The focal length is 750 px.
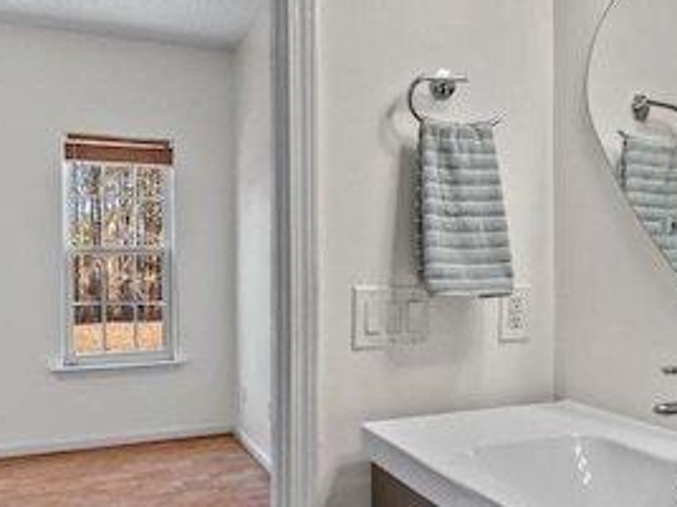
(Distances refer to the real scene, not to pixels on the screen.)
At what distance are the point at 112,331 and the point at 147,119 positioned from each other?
1400mm

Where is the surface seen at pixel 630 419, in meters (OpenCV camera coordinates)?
(0.59, 0.34, 1.43)

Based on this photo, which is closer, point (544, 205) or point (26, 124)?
point (544, 205)

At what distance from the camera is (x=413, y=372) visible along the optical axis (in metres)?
1.58

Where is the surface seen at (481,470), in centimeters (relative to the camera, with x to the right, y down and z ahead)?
(24, 36, 120)

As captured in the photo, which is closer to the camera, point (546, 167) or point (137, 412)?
point (546, 167)

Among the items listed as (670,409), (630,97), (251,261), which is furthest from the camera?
(251,261)

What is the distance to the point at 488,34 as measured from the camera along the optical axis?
166 centimetres

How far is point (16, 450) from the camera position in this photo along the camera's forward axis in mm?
4861

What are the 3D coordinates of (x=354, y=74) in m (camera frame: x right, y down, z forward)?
(0.04, -0.36, 1.55)

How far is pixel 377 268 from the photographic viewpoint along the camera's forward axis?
1.57m

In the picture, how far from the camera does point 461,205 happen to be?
1542 mm

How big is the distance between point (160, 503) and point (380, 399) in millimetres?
2683

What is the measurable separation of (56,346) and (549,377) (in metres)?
3.98

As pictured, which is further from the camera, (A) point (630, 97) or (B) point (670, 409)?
(A) point (630, 97)

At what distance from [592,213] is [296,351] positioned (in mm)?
691

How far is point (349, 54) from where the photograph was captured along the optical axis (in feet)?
5.08

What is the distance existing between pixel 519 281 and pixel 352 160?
18.6 inches

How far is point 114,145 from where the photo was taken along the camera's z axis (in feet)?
16.7

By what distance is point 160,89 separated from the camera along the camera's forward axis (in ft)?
17.0

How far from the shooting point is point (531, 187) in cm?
169

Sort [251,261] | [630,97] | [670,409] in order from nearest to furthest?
[670,409]
[630,97]
[251,261]

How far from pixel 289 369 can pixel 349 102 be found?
0.55m
